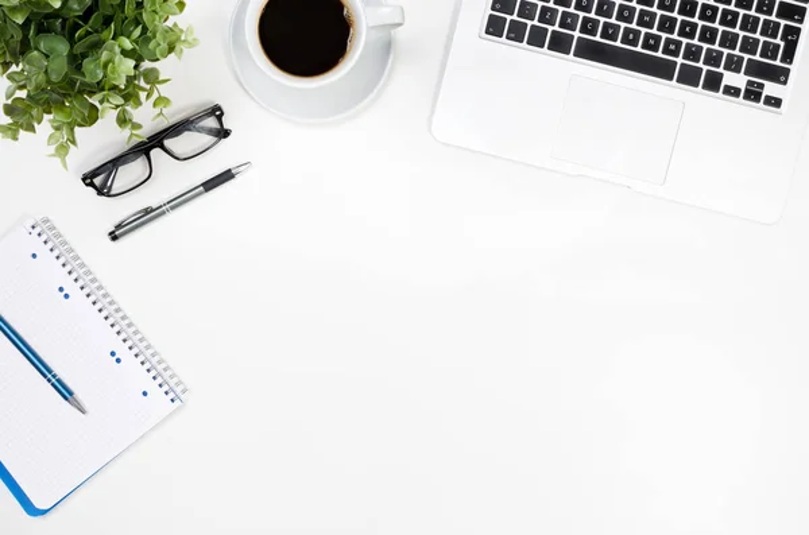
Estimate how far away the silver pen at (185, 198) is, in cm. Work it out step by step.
Edges: (107, 236), (250, 161)
Real size parallel to the image plane ≈ 18.9 cm
Size in pixels = √((250 - 107)² + (236 - 161)²) = 161 px
Focal length ≈ 800 px
Distance from the camera = focal length × real size / size in pixels = 800 × 18.9 / 161 = 93.9 cm
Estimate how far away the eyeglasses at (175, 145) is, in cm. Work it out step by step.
Edges: (86, 186), (223, 114)
Real size parallel to the image plane ≈ 18.1 cm
Size in pixels = √((223 - 86)² + (186 - 114)²) = 155 px
Distance from the camera = focal length × real size / size in pixels = 800 × 18.1 / 155 = 93.4 cm
